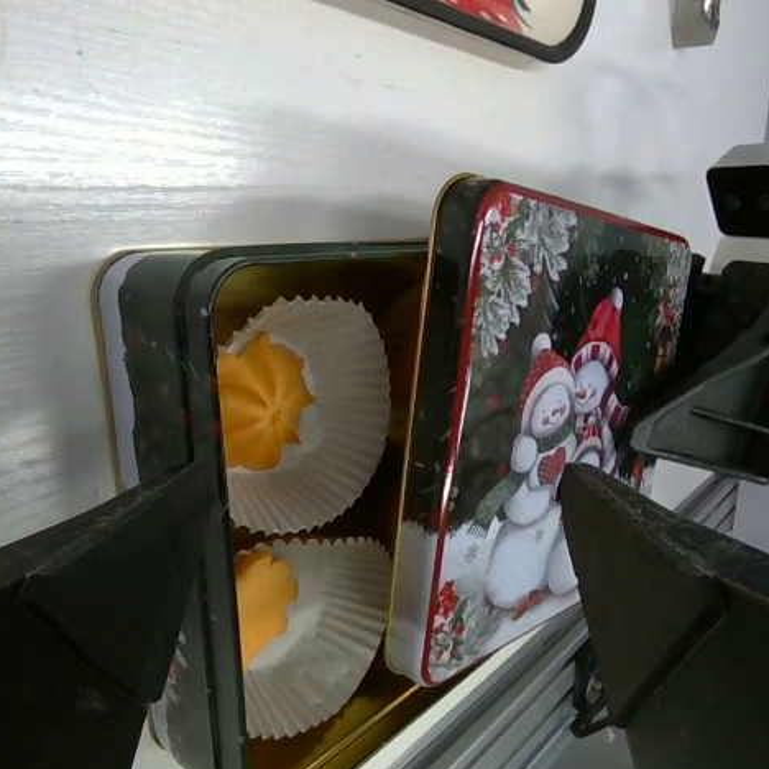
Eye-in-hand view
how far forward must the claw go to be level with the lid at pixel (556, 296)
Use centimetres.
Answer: That'd be 7.9 centimetres.
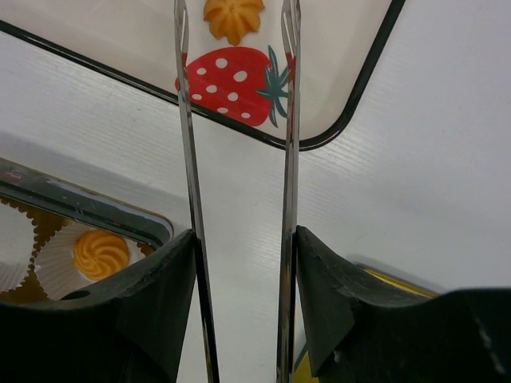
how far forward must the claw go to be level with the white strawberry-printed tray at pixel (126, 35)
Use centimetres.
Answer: That'd be 14.5 centimetres.
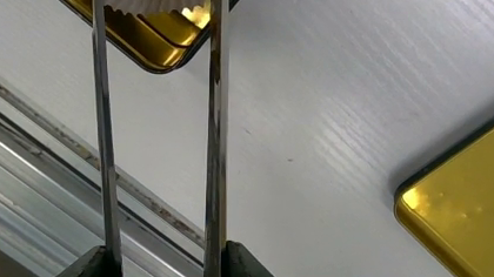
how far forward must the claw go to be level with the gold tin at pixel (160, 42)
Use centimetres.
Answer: That'd be 11.7 centimetres.
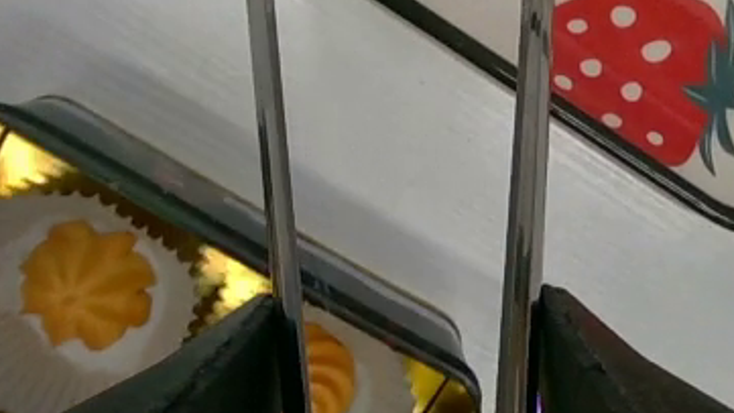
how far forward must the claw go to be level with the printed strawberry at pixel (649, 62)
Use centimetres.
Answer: That'd be 13.2 centimetres.
